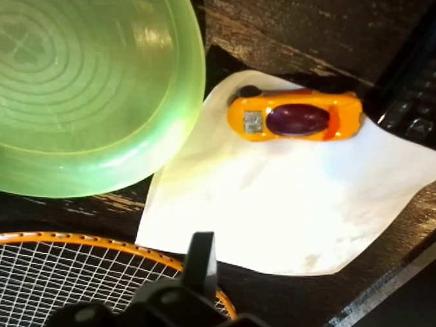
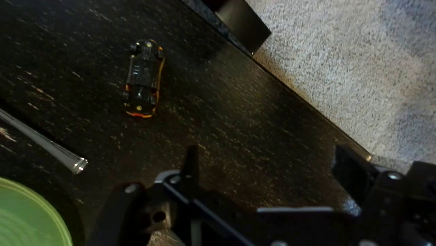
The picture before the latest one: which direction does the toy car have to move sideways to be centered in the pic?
left
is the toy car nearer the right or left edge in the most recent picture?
left
